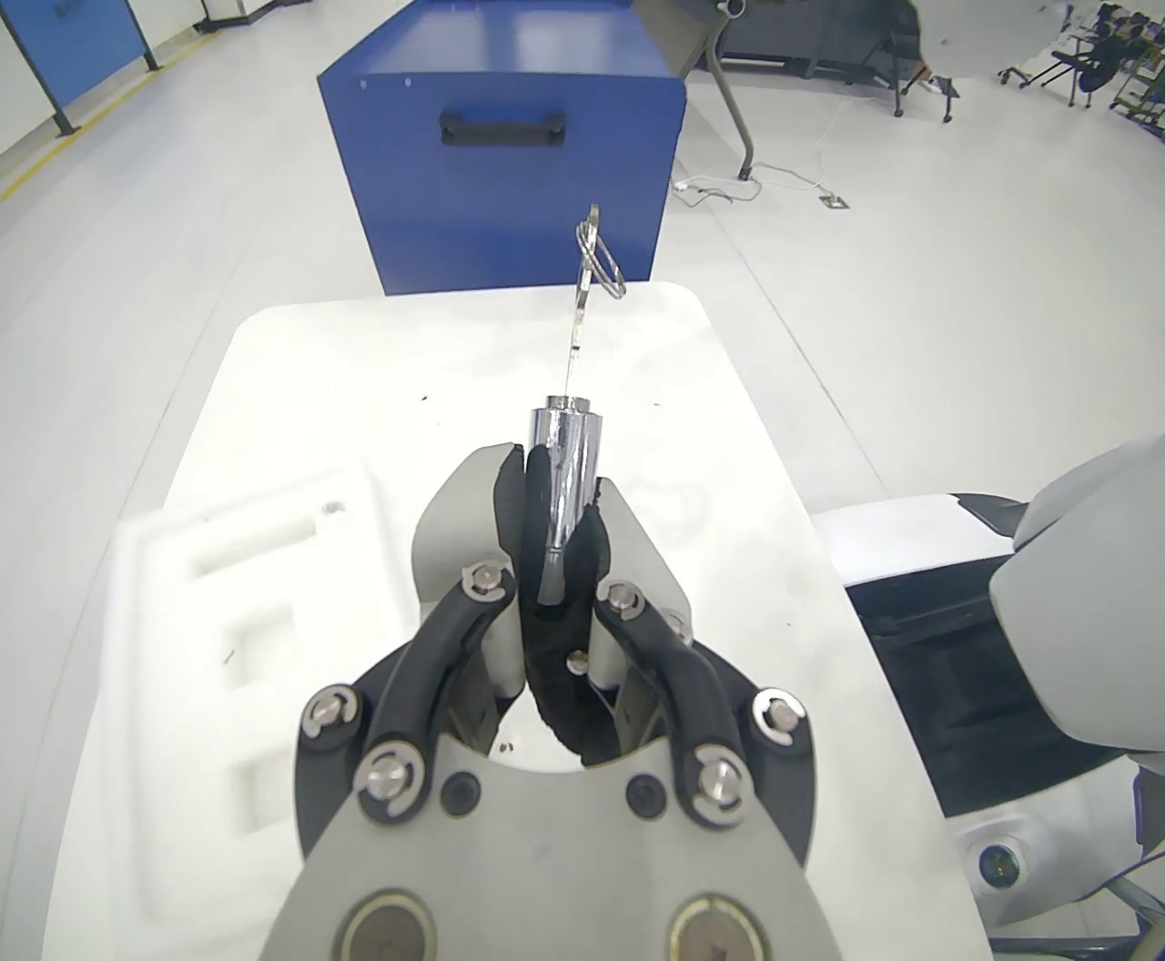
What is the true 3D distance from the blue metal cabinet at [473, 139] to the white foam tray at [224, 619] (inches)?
Roughly 21.1 inches

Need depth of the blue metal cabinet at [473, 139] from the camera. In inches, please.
Roughly 18.6 inches

